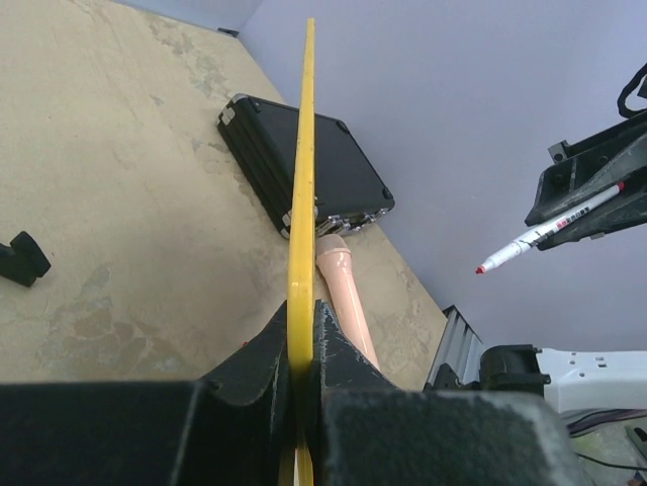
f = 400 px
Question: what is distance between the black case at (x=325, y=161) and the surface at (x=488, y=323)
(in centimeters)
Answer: Around 46.6 cm.

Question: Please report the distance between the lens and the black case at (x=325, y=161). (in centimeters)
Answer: 60.3 cm, roughly.

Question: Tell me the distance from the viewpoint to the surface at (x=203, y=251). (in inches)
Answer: Close to 16.1 in.

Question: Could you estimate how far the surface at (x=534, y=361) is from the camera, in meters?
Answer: Roughly 0.480 m.

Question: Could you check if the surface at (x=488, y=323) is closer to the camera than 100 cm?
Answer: yes

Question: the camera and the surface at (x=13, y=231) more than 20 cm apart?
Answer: yes

